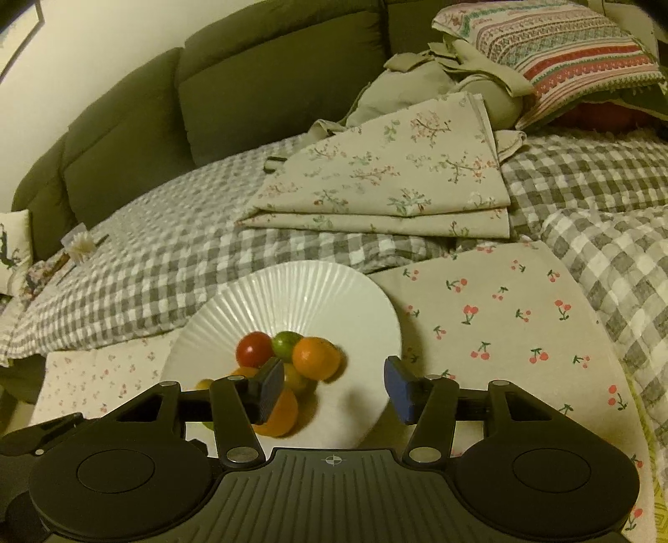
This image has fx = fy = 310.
The smaller orange fruit at pixel (316, 359) lies at roughly 21 cm from the camera.
A grasp on the smaller orange fruit at pixel (316, 359) requires a jaw opening of about 3 cm.
The 3D distance between the red fruit at pixel (254, 349) and the white plate at pixel (328, 300) comes to 8 cm.
